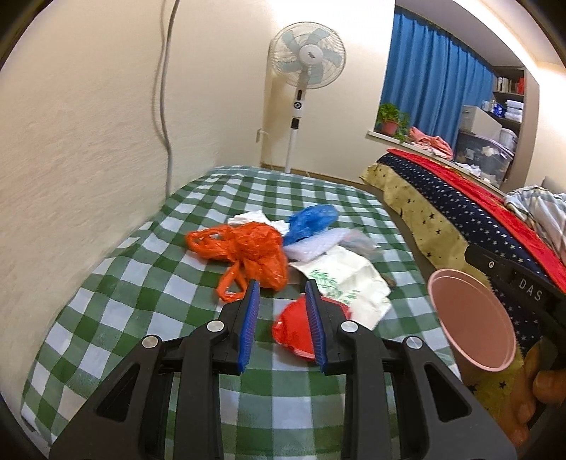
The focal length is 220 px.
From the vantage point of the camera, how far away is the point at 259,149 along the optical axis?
1408 millimetres

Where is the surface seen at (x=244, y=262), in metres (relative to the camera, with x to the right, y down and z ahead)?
(-0.047, 0.039, 0.262)

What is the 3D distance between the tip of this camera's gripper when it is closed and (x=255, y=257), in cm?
13.5

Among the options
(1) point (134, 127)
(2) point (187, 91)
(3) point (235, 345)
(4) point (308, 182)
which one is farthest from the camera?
(4) point (308, 182)

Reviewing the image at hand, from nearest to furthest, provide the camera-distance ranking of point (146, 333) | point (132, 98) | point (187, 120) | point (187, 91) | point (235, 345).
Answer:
point (235, 345)
point (146, 333)
point (132, 98)
point (187, 91)
point (187, 120)

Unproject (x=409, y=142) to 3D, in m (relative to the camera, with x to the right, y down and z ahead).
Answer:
(1.079, -0.758, 1.522)

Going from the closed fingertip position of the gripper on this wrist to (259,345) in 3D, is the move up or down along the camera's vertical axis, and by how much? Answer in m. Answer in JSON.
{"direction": "down", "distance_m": 0.074}

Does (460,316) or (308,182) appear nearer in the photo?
(460,316)

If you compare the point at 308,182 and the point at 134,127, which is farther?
the point at 308,182

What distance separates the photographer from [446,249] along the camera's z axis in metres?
0.49

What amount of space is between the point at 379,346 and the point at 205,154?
1.919 feet

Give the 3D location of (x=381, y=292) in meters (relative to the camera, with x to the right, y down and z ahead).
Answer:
(0.123, 0.077, 0.246)

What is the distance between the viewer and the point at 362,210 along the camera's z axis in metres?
0.49

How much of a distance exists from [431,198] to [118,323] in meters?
0.82

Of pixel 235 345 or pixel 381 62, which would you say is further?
pixel 381 62

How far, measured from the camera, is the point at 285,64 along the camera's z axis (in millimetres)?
964

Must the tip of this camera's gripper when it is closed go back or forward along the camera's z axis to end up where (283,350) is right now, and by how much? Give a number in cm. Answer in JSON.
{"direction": "forward", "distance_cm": 5.7}

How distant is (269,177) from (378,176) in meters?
0.75

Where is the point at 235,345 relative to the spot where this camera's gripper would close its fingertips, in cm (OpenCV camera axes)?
(-1.7, 0.7, -6.1)

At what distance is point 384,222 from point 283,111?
4.177 feet

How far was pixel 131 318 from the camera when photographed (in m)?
0.17

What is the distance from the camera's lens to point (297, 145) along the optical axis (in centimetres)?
150.6

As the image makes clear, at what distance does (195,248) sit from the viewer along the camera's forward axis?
0.860 feet

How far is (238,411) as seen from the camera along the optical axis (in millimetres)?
125

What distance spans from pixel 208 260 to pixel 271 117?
1427 mm

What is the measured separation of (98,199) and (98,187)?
0.02 metres

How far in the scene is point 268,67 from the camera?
3.334ft
